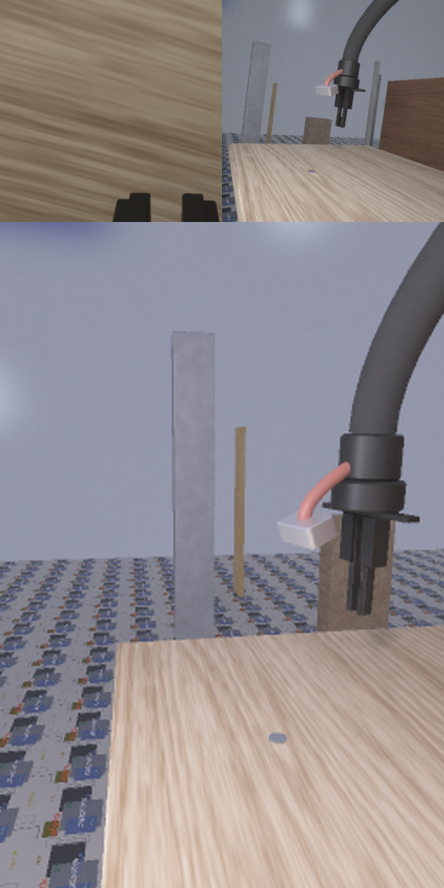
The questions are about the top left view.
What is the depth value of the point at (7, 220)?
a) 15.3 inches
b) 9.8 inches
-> b)
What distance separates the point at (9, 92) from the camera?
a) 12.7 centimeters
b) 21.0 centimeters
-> b)
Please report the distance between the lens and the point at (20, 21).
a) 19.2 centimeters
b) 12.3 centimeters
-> a)
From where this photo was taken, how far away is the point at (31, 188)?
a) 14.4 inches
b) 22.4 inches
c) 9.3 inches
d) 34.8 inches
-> c)
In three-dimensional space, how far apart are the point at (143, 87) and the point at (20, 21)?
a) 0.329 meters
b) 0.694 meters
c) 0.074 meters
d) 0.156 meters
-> c)
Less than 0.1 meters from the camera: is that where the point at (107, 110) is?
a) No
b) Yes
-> a)
